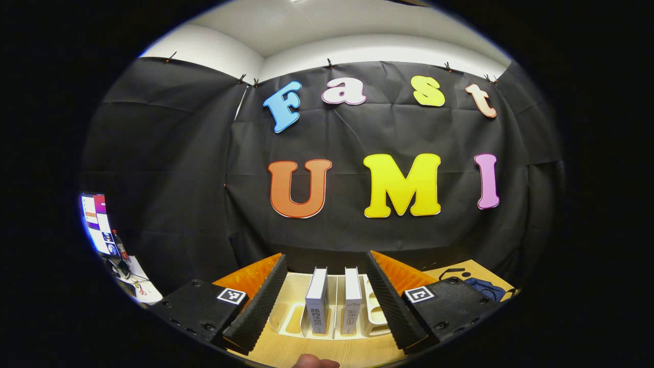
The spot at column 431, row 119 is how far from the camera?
around 540 mm

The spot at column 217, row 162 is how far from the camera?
around 641 mm

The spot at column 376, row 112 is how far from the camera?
around 602 mm

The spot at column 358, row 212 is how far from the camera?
around 607 mm

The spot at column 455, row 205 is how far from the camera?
around 524 mm

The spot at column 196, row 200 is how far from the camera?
around 540 mm

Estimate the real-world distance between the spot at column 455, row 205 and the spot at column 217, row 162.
around 1097 mm

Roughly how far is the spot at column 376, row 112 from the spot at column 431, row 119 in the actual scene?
around 253 mm

